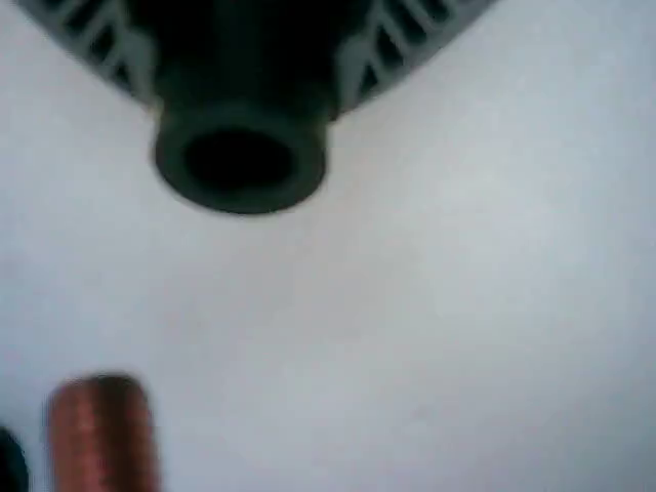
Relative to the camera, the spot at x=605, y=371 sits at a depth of 17 centimetres.
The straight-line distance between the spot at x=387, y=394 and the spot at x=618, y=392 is 9 centimetres.
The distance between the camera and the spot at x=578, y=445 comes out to 16 centimetres.
